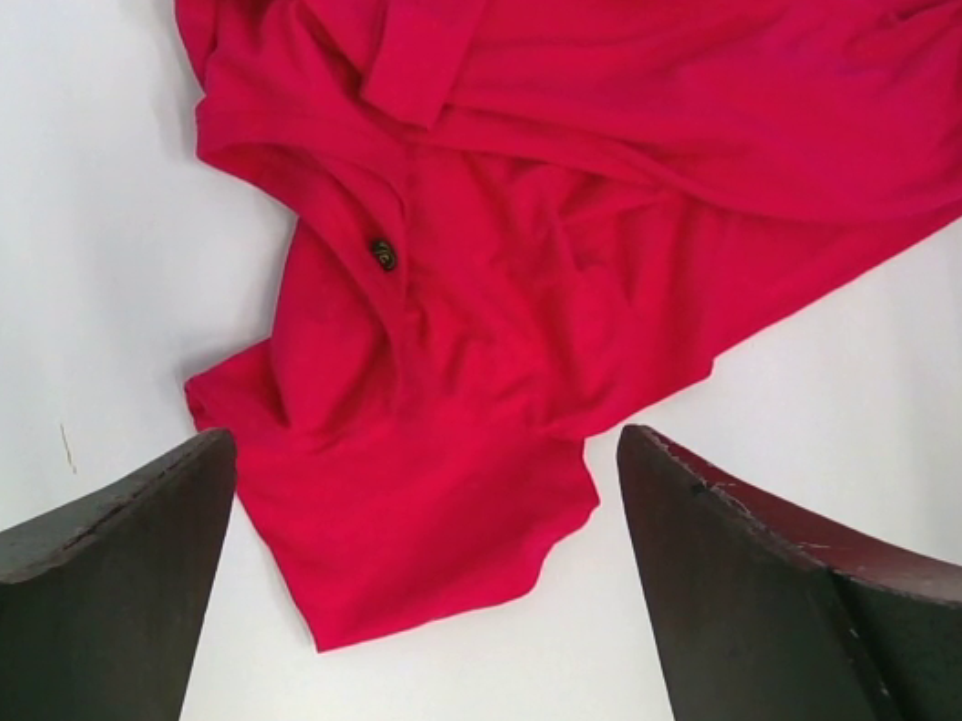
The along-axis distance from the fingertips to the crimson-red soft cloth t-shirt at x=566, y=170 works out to twenty-four centimetres.
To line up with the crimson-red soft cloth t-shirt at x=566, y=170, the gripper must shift right.
